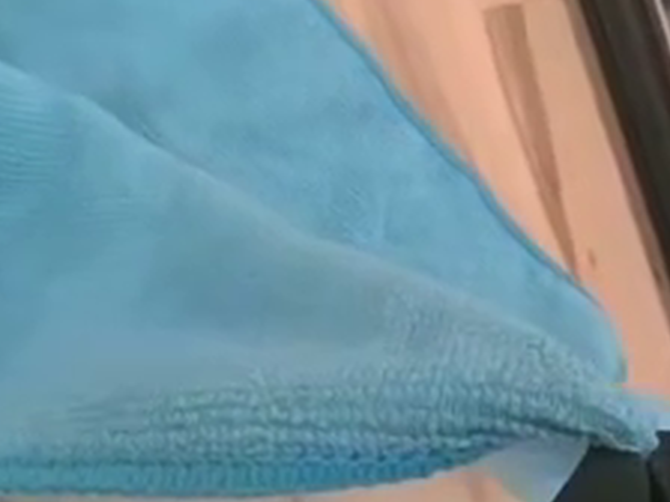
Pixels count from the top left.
The camera sees point 596,7 at a depth of 0.36 m.
Measured from the camera, point 186,70 is 0.29 m away.
The photo places point 629,64 at a depth of 0.36 m.
Point 668,345 is at a depth of 0.36 m.
Measured from the camera, point 665,488 is 0.08 m away.
